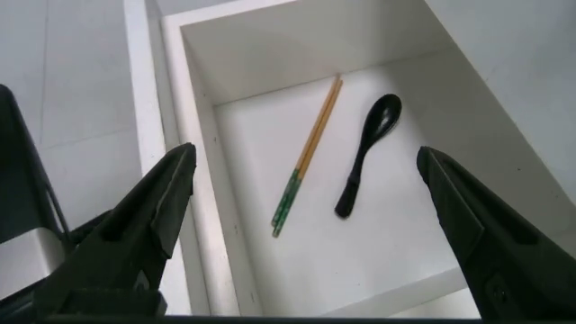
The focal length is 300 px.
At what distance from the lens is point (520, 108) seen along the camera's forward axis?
0.184 metres

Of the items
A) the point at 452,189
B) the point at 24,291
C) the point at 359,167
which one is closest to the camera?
the point at 452,189

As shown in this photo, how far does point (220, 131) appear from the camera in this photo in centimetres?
40.1

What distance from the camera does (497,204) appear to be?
3.45 inches

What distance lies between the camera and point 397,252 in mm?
323

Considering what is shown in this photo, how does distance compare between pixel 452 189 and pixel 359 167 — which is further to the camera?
pixel 359 167

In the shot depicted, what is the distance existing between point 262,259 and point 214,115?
0.643 feet

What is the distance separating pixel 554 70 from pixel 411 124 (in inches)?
9.22

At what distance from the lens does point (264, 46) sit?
347 mm

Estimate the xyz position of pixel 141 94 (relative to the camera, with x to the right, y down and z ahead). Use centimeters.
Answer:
(-10.7, -4.8, 21.5)

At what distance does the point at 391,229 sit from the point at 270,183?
0.152m

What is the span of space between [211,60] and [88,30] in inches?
39.51

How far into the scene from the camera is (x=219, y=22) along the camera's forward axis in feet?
0.993

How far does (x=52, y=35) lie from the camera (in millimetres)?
1038

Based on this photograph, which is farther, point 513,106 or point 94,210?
point 94,210

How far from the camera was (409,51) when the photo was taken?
0.415 metres

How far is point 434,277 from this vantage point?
0.309 meters

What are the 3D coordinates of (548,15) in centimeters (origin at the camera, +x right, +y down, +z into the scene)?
(13.9, -7.7, 15.6)

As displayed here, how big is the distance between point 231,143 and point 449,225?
0.323m

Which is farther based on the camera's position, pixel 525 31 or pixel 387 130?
pixel 387 130

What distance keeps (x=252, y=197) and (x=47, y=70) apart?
1.025 metres

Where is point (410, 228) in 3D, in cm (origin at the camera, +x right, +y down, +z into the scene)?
(14.0, 7.7, 33.4)

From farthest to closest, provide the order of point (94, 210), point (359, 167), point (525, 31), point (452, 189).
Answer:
point (94, 210) → point (359, 167) → point (525, 31) → point (452, 189)
